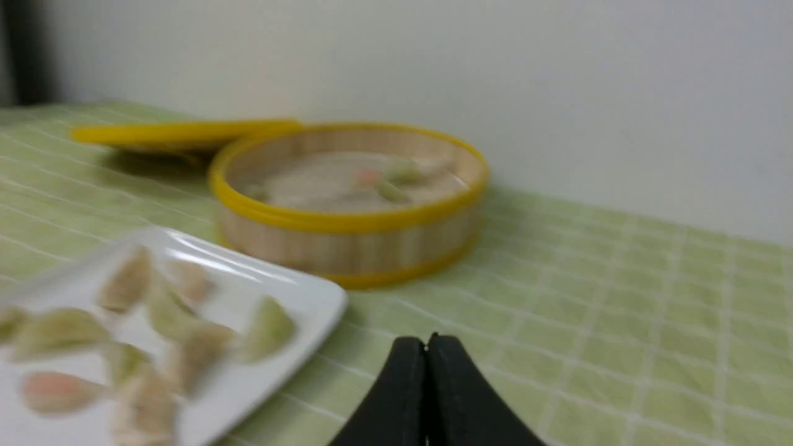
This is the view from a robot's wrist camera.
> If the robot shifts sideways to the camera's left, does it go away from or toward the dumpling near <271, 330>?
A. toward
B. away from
A.
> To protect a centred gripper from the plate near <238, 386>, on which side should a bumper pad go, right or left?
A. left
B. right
A.
